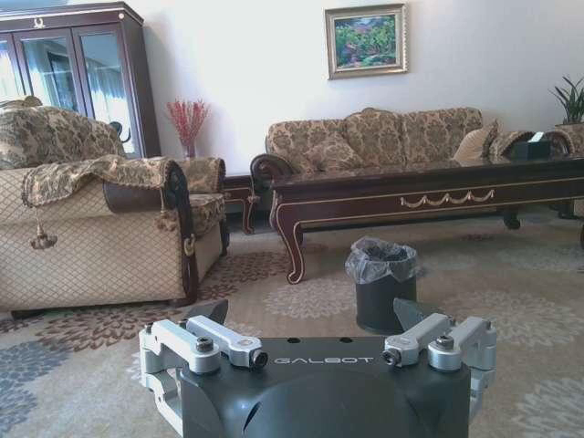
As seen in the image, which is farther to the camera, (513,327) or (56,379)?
(513,327)

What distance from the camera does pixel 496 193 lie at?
1.75m

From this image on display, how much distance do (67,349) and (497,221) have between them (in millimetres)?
2889

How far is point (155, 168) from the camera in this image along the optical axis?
4.613 ft

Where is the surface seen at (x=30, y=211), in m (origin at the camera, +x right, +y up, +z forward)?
(-1.051, 0.050, 1.426)

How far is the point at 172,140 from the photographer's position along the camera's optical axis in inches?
147.81

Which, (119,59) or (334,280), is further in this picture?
(119,59)

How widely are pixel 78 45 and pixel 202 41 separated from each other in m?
1.10

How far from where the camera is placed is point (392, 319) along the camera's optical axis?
1.23 m

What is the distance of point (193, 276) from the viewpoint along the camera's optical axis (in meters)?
1.67

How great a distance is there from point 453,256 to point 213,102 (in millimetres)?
2784

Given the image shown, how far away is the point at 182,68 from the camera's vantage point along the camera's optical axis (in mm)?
3618

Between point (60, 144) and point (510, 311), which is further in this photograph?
point (60, 144)

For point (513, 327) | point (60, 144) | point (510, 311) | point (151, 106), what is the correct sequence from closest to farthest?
point (513, 327)
point (510, 311)
point (60, 144)
point (151, 106)

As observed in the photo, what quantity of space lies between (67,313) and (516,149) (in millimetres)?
2431

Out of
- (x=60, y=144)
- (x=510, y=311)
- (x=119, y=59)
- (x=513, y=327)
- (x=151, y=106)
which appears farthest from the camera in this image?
(x=151, y=106)

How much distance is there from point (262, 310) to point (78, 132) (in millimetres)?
1376

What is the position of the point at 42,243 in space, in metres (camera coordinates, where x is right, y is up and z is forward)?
(-0.979, -0.076, 1.391)

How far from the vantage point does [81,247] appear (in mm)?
1556

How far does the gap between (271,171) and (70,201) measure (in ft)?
5.47

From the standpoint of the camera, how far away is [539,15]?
353.2 cm

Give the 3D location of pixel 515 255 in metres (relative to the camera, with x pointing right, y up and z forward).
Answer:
(1.210, -0.171, 1.955)

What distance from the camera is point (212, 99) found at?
3679 millimetres
